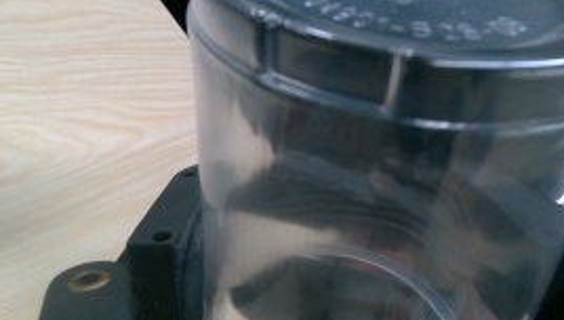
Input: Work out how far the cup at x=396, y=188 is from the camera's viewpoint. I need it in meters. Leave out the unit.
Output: 0.056
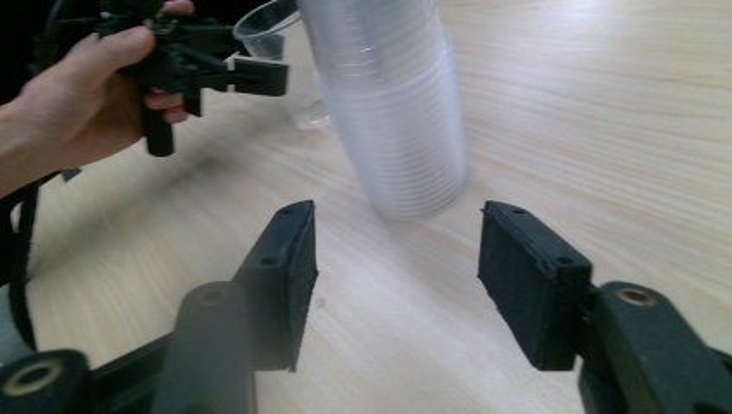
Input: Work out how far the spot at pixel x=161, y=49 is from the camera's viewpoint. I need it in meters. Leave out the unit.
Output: 0.253
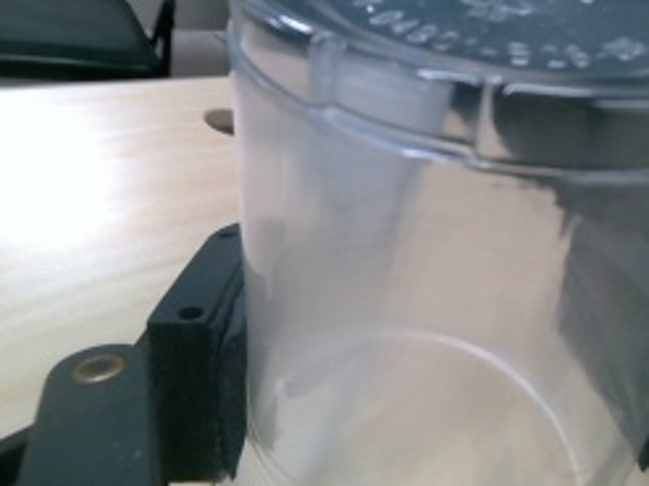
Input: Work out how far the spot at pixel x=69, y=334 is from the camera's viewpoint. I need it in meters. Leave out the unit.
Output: 0.288
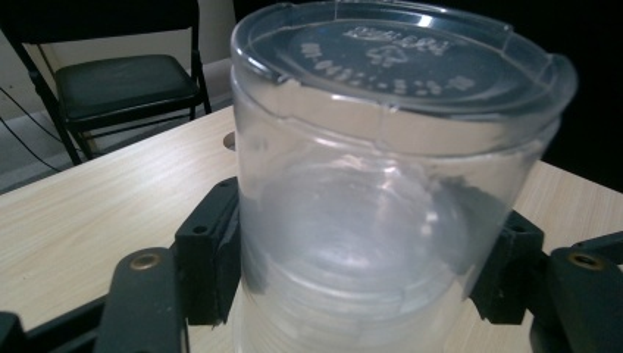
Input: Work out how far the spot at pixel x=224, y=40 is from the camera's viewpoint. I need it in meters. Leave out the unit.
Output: 1.550
